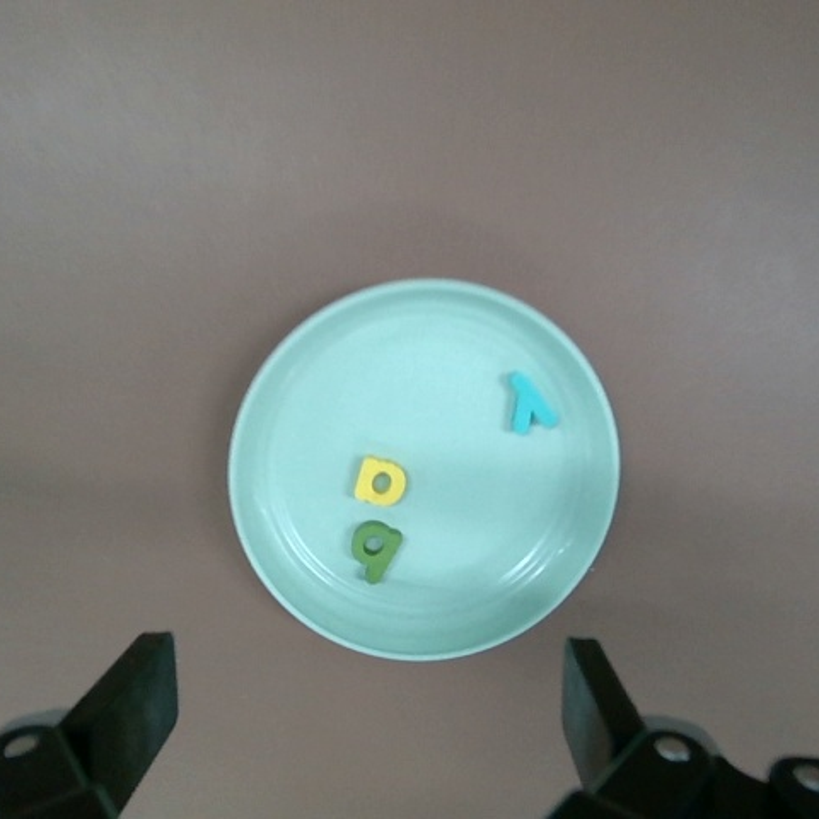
Q: how much further forward from the gripper tips to the green plate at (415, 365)
Roughly is fine. Don't use digits.
A: nineteen centimetres
Q: Is the robot's tool lined up with the green plate, allowing 3 centimetres of error?
A: no
